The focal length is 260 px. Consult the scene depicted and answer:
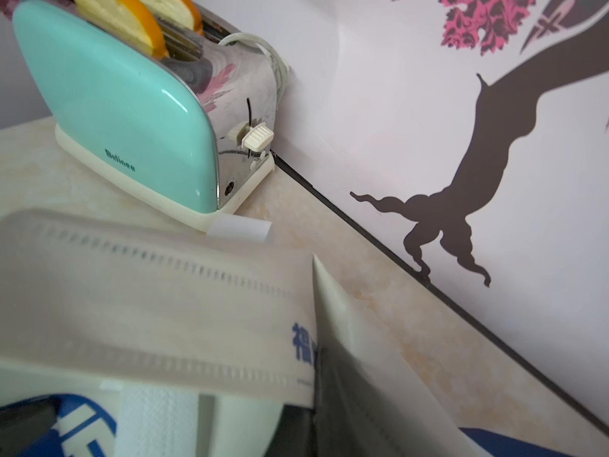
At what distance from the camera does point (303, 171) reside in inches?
19.94

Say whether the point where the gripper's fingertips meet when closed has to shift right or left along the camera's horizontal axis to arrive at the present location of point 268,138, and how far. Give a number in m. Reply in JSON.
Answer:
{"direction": "left", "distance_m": 0.049}

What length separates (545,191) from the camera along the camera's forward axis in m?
0.29

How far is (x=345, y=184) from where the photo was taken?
1.519 feet

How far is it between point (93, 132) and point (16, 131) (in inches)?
6.82

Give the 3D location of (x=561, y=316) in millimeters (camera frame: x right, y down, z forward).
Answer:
(361, 115, 352)

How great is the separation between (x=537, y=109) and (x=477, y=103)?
0.06m

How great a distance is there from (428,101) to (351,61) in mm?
117

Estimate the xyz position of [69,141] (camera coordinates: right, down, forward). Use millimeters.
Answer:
(-322, -111, 358)

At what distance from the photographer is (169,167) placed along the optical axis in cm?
29.7

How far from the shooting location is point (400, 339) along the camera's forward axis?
35.6 centimetres

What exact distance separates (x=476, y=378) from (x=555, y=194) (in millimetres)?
244

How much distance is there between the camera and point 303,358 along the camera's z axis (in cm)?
7.8

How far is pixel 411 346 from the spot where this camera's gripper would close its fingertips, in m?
0.31

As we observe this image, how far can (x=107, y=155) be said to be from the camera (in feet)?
1.09

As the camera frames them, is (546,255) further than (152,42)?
Yes

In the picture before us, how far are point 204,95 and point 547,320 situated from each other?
1.736 feet

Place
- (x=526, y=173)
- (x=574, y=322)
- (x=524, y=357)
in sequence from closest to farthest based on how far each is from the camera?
1. (x=526, y=173)
2. (x=574, y=322)
3. (x=524, y=357)

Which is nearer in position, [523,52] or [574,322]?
[523,52]

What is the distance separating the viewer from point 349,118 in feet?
1.29

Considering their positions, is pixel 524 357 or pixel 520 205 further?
pixel 524 357

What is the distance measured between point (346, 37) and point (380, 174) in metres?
0.19

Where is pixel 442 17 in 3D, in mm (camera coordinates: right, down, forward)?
(149, -213, 265)

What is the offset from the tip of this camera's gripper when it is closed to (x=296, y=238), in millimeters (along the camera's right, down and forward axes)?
(-16, -34, 308)

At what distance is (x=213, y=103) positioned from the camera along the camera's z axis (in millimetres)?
258

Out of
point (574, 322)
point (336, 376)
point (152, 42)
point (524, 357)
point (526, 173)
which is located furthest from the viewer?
point (524, 357)

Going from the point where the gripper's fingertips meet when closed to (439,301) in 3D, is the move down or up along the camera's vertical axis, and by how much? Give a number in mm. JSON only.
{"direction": "down", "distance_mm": 61}
